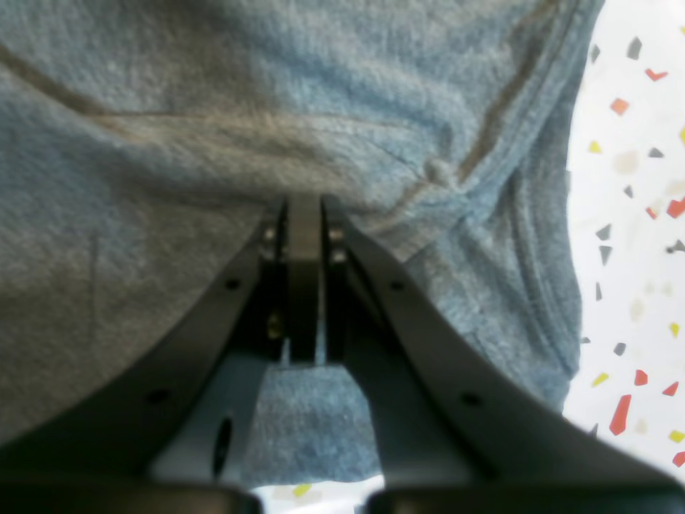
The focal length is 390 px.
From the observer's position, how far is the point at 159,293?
0.143 m

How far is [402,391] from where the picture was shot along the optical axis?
69 millimetres

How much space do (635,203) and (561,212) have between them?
0.043 meters

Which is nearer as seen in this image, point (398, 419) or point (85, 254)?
point (398, 419)

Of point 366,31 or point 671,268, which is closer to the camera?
point 366,31

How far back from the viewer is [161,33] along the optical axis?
0.444ft

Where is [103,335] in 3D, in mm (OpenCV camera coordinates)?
(-90, 30, 141)

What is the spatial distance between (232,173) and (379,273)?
82 millimetres

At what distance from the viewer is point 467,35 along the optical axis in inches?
6.34

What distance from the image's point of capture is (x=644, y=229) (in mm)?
194

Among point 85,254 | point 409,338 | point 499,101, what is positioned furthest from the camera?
point 499,101

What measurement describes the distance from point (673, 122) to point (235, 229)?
0.204 m

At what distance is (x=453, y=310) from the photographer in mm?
172

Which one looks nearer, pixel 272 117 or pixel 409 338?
pixel 409 338

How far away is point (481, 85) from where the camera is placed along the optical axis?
0.544 ft

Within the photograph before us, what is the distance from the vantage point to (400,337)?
0.229 ft

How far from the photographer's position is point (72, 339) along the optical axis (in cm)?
13.8

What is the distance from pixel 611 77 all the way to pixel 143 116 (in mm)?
197

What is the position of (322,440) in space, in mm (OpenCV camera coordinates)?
(-8, 75, 161)

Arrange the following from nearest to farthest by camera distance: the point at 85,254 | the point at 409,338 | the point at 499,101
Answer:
the point at 409,338, the point at 85,254, the point at 499,101

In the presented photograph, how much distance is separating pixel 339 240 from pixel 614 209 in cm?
15.7

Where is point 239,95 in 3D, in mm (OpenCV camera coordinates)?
(-39, -61, 145)

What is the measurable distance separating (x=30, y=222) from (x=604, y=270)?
0.793ft
